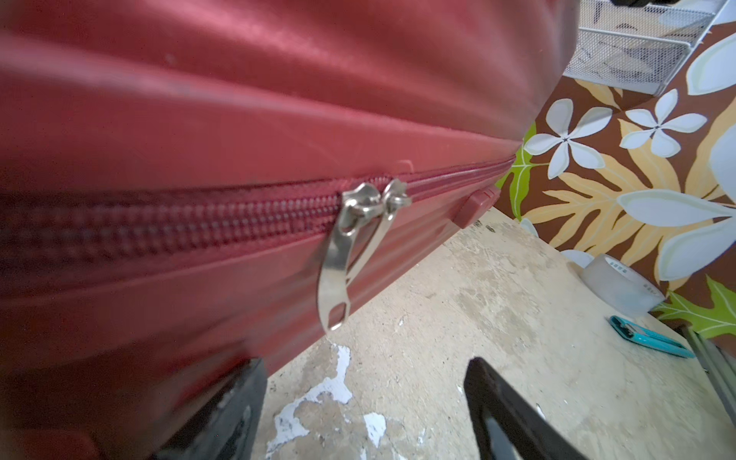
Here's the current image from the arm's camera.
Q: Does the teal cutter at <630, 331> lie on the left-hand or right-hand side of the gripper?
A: Right
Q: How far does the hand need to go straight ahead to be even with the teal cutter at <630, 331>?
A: 7.3 inches
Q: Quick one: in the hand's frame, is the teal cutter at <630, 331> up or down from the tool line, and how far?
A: 7.2 inches down
